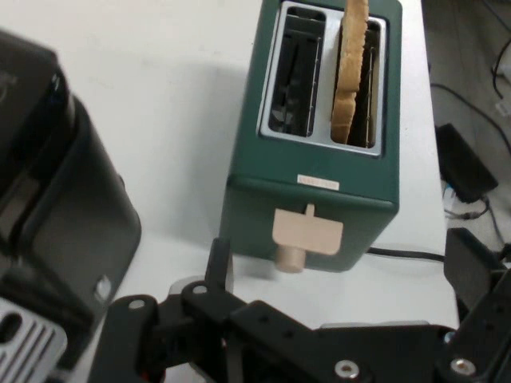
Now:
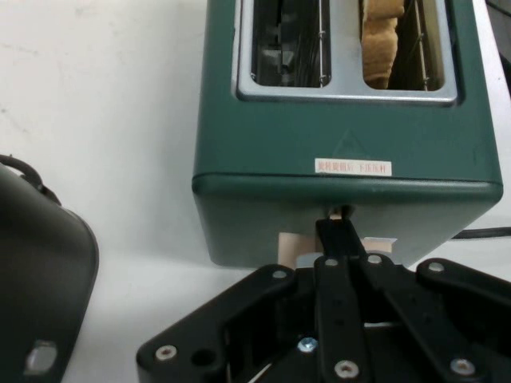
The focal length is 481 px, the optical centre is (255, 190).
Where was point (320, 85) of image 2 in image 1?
[306, 136]
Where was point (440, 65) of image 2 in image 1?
[375, 134]
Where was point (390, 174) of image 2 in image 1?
[337, 189]
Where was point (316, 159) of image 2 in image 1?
[298, 175]
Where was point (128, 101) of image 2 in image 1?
[173, 131]
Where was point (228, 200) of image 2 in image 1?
[246, 192]
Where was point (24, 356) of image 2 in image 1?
[96, 282]
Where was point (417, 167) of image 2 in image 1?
[353, 187]
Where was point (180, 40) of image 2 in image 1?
[215, 94]
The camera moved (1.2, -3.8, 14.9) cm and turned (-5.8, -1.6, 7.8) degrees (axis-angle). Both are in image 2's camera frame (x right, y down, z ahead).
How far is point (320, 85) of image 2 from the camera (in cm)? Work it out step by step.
In image 1: (306, 136)
Lens distortion: small
Without the rotation = (306, 136) rotated by (5.8, 1.6, -7.8) degrees = (309, 78)
Shift in x = 309 - 320 = -11 px
Pixels from centre = 309 - 255 = 54 px
Depth = (focal length * move right - pixels from centre * move ahead) / shift = (481 * 1.2 - 54 * 14.9) / (-11) = (577.2 - 804.6) / (-11) = -227.4 / (-11) = 20.7 cm
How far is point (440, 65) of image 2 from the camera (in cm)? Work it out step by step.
In image 1: (375, 134)
Lens distortion: small
Without the rotation = (375, 134) rotated by (5.8, 1.6, -7.8) degrees = (379, 66)
Shift in x = 379 - 440 = -61 px
Pixels from centre = 379 - 255 = 124 px
Depth = (focal length * move right - pixels from centre * move ahead) / shift = (481 * 1.2 - 124 * 14.9) / (-61) = (577.2 - 1847.6) / (-61) = -1270.4 / (-61) = 20.8 cm
